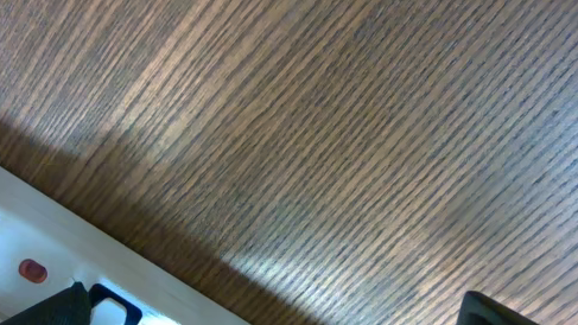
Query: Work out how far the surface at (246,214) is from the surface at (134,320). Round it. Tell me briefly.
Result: About 4 centimeters apart.
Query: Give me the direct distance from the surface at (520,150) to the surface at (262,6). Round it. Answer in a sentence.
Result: I'd say 8 centimeters.
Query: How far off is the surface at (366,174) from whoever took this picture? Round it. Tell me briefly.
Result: Looks like 11 centimeters.
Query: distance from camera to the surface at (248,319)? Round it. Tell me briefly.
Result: Maybe 12 centimeters.
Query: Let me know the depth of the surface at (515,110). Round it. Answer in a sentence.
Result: The depth is 10 centimeters.
